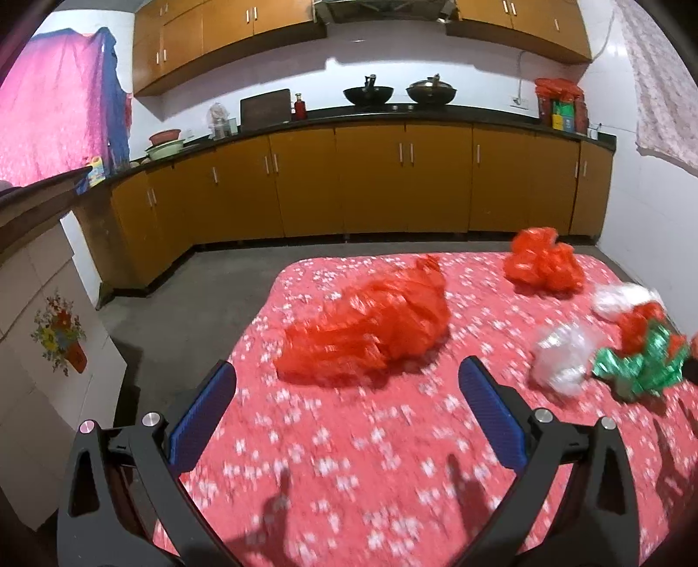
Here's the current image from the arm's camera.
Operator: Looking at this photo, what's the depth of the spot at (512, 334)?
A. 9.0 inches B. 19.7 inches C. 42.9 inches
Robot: A
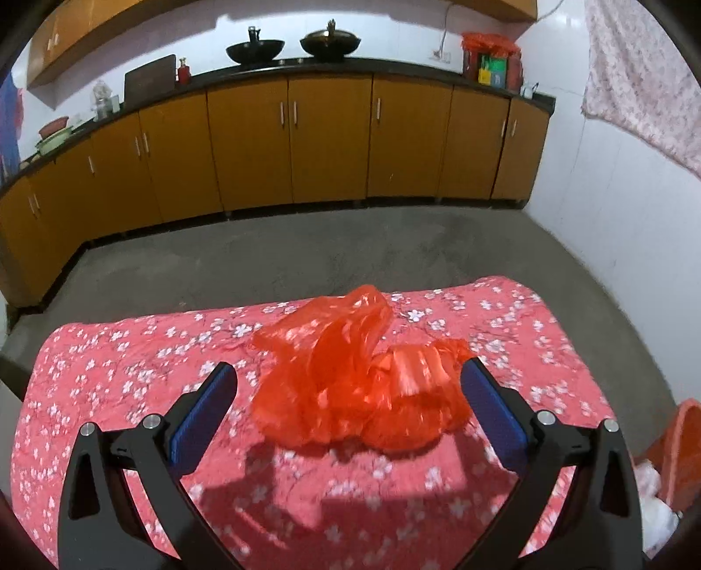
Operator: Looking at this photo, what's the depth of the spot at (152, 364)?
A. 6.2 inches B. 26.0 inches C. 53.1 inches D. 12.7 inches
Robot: A
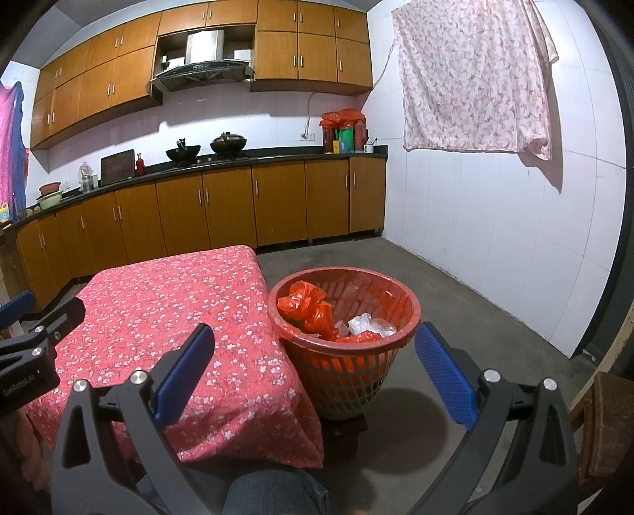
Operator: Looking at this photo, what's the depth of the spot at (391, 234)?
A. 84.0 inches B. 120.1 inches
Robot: A
